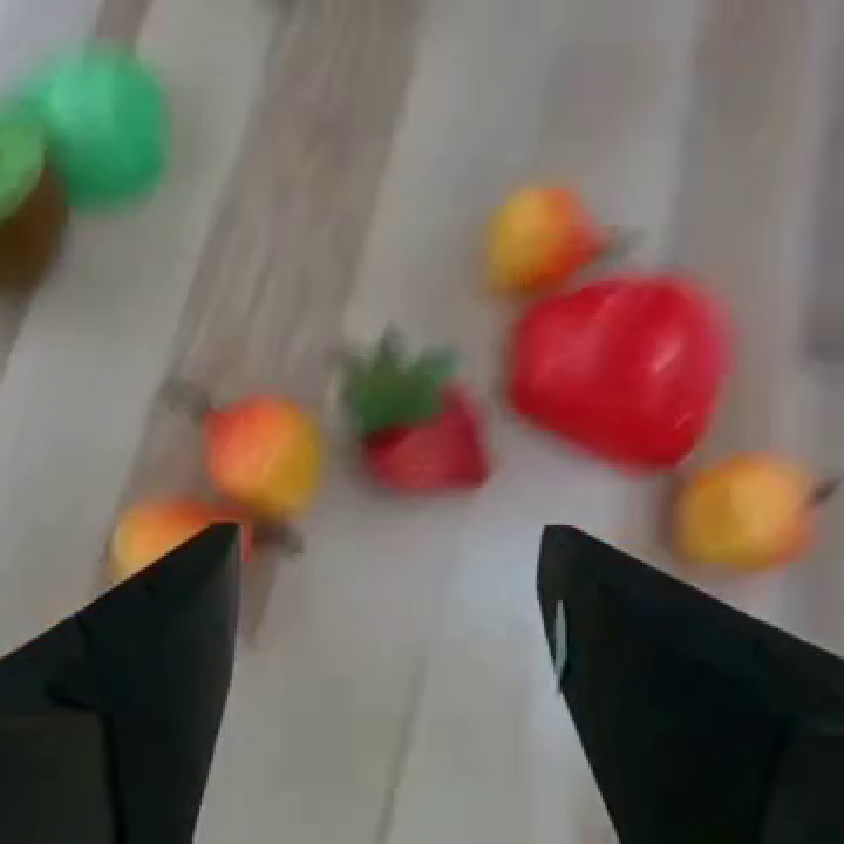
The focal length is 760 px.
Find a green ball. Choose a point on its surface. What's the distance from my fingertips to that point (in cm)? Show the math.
Where the fingertips would meet: at (393, 553), depth ≈ 10.9 cm
Green ball: at (97, 118), depth ≈ 21.7 cm
Forward = object depth - fingertip depth = 21.7 - 10.9 = 10.8 cm
Right of the fingertips ≈ -7.4 cm
Down from the fingertips ≈ -10.6 cm
Distance = sqrt(forward^2 + right^2 + down^2) = sqrt(10.8^2 + (-7.4)^2 + (-10.6)^2) = 16.8 cm
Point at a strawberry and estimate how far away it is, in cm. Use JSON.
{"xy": [416, 427], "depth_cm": 18.6}
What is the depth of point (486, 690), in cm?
19.6
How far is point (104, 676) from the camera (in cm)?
6.3
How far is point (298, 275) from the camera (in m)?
0.227
